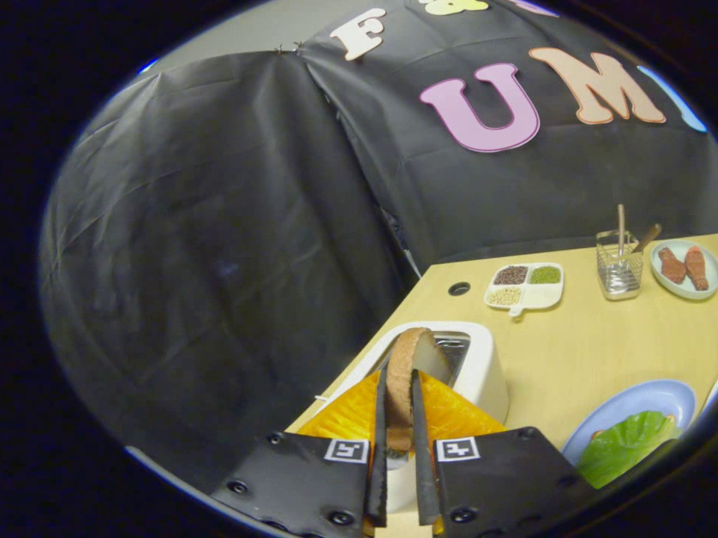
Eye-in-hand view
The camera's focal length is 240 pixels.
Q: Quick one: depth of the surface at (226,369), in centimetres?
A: 50.4 cm
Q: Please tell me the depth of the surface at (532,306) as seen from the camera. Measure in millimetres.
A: 375 mm
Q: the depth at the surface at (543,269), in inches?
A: 17.8 in
